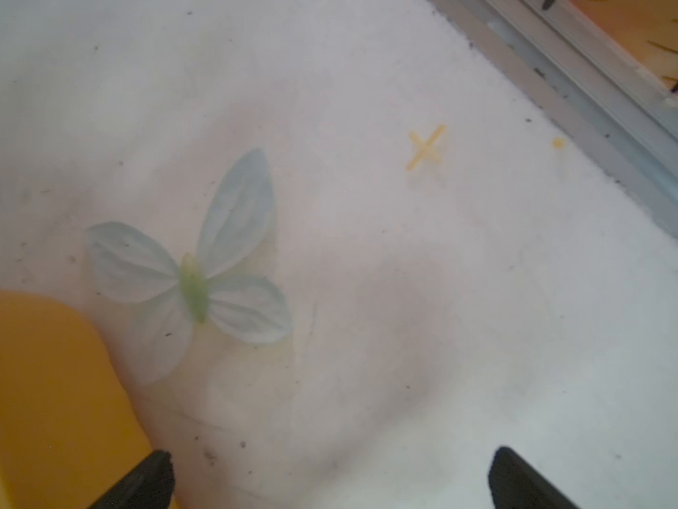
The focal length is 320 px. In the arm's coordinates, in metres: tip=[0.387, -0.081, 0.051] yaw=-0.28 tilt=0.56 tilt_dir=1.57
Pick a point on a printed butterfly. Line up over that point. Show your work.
Printed butterfly: pixel (188, 292)
Going straight down, the gripper lands at: (347, 412)
Error right in the picture ~ -0.080 m
Error up in the picture ~ 0.050 m
Picture right, in the arm's axes = (cos(yaw), sin(yaw)) = (cos(-0.28), sin(-0.28)) = (0.961, -0.276)
Picture up, in the arm's axes = (-sin(yaw), cos(yaw)) = (0.276, 0.961)
Move = error right * picture right + error up * picture up = -0.080 * (0.961, -0.276) + 0.050 * (0.276, 0.961) = (-0.063, 0.070) m
New position = tip + move = (0.387, -0.081) + (-0.063, 0.070) = (0.324, -0.011) m
Length of the move = sqrt((-0.063)**2 + 0.070**2) = 0.094 m
Lined up before moving (within 0.02 m)? 0.094 >= 0.02, so no
